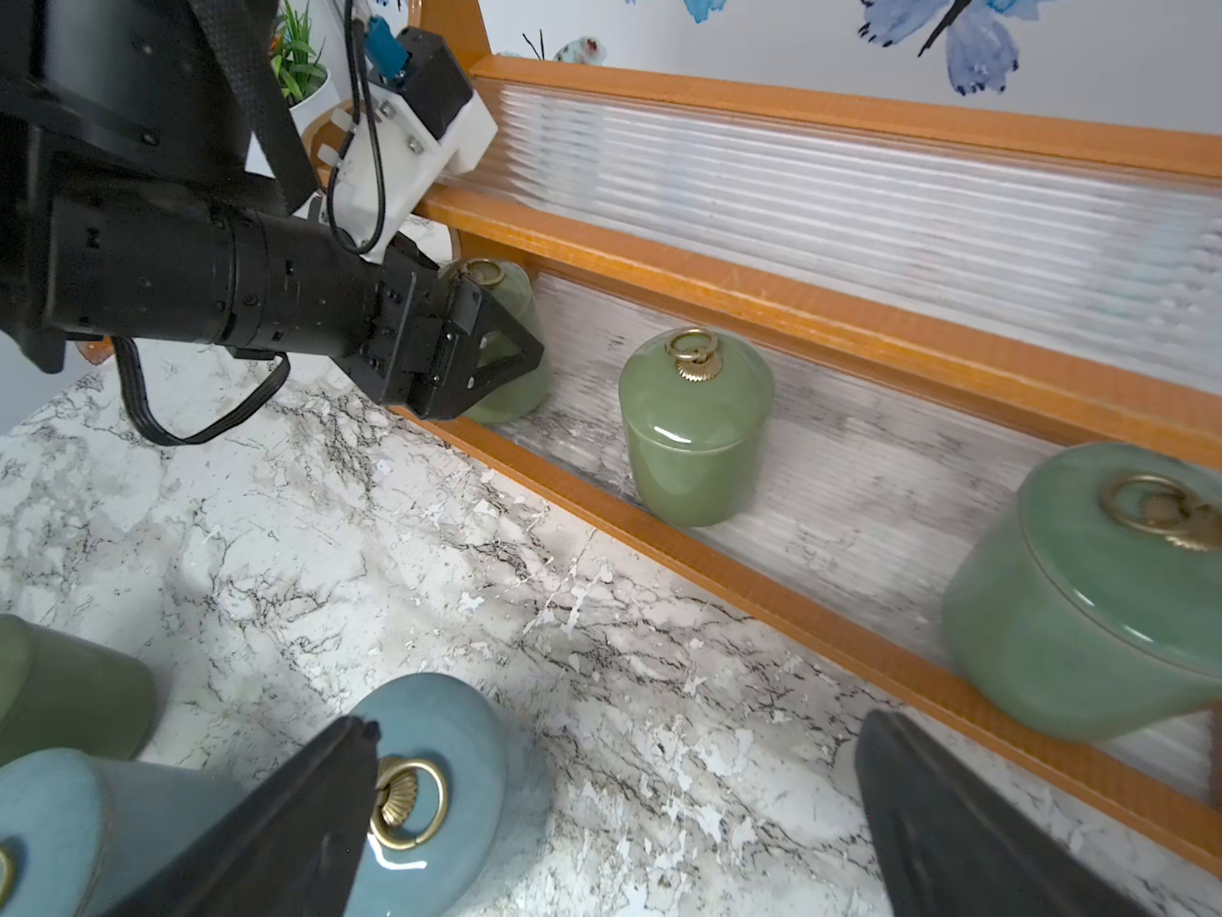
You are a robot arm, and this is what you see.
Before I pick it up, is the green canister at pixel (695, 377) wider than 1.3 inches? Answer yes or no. yes
